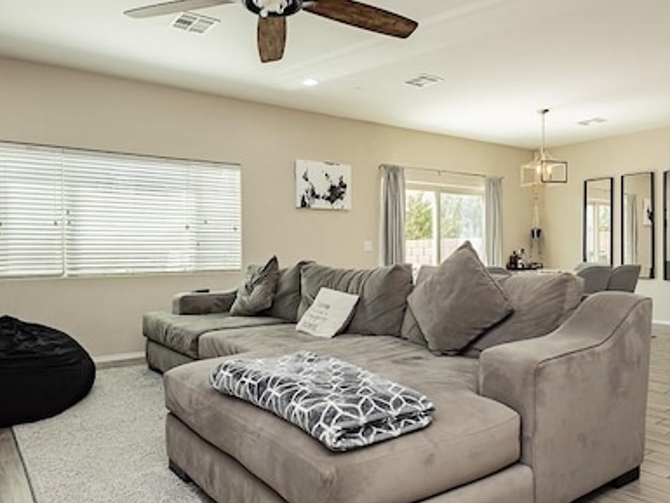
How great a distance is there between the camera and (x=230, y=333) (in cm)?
366

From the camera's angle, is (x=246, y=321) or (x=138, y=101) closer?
(x=246, y=321)

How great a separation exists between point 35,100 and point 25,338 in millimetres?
2360

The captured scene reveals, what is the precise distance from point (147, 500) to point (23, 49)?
389cm

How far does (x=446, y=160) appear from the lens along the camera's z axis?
8.13 m

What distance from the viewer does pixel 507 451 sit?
191 cm

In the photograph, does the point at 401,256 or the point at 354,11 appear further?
the point at 401,256

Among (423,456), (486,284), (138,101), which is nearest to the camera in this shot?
(423,456)

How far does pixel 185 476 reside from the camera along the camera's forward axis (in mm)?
2338

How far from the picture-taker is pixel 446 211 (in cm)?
830

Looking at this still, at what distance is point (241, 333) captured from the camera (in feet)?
12.0

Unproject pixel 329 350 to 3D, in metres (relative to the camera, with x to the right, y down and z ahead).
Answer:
(-0.04, 0.56, 3.00)

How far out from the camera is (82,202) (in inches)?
191

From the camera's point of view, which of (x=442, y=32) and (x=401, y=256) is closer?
(x=442, y=32)

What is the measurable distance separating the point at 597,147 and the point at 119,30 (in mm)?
7220

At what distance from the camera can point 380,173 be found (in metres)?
7.28

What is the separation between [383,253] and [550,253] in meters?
3.46

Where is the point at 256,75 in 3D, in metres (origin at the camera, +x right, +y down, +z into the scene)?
(-0.77, -1.70, 5.13)

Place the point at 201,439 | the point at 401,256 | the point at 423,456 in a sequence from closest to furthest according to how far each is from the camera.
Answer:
the point at 423,456, the point at 201,439, the point at 401,256

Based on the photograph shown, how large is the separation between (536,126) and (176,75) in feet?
16.3

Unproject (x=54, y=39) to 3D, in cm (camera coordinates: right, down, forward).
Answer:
(-223, -168, 407)

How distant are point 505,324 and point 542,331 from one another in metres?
0.18

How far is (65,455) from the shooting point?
2621mm
